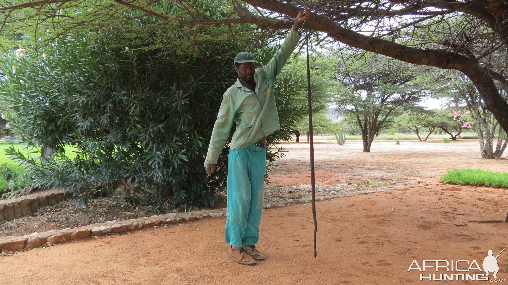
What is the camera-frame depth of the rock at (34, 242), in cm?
336.7
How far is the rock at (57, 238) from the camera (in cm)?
348.4
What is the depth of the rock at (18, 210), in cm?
462.5
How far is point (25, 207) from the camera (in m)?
4.75
